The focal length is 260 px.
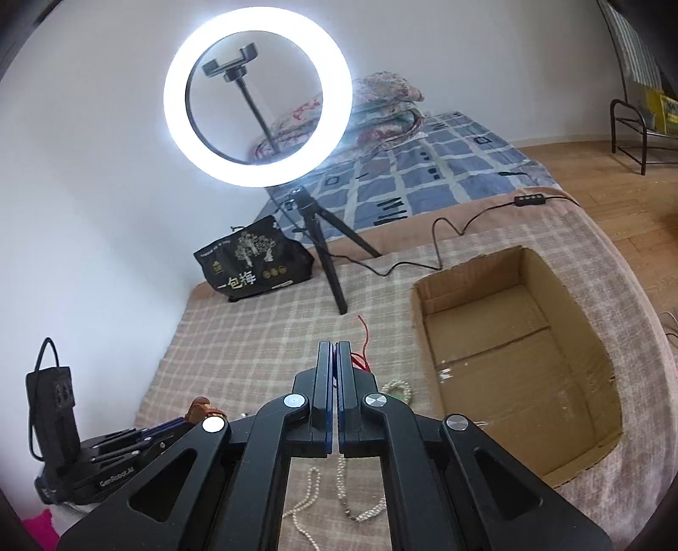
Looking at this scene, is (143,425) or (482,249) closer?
(482,249)

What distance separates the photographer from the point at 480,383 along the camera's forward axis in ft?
0.772

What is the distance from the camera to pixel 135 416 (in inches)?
16.94

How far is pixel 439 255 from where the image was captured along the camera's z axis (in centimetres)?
40.2

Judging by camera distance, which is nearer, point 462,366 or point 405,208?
point 462,366

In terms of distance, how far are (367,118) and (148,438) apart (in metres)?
1.099

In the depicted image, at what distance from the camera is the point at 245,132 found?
3.490ft

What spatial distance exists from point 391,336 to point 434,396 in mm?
129

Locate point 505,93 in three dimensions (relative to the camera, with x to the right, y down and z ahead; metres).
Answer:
(0.996, -1.092, 0.960)

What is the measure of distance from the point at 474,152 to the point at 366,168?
1.301ft

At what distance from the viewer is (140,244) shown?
554mm

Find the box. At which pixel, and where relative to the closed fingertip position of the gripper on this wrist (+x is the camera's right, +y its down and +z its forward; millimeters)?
[509,360], offset (195, 51, 106)

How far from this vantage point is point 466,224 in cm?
42.7

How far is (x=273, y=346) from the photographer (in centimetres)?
42.5

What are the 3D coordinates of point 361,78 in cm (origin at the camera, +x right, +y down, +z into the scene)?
(11.0, -80.4, 80.1)

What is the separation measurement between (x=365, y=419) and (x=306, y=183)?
1.064 meters

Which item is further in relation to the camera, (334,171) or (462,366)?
(334,171)

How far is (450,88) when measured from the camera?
1.054m

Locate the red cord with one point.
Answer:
[359, 362]
